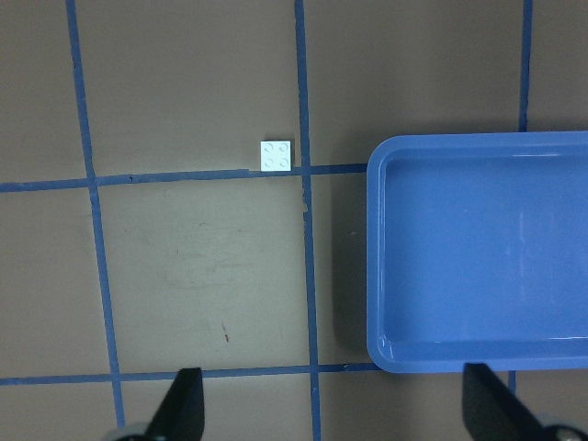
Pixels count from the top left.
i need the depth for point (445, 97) 46 cm
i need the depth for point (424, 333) 50 cm
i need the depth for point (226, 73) 46 cm
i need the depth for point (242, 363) 51 cm
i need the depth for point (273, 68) 46 cm
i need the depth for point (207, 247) 49 cm
